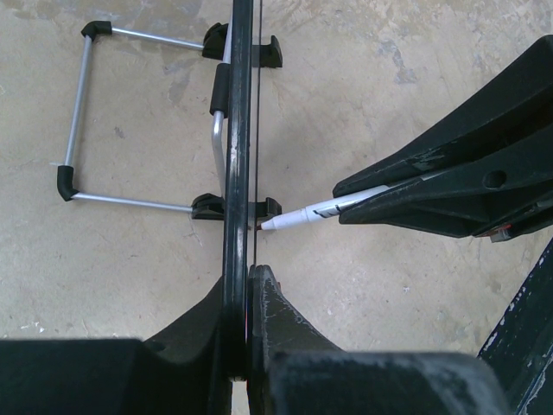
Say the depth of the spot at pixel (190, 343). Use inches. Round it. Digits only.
3

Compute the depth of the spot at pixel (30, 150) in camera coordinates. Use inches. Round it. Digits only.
11

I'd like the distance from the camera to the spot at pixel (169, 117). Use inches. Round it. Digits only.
12

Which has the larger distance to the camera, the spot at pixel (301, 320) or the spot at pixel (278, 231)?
spot at pixel (278, 231)

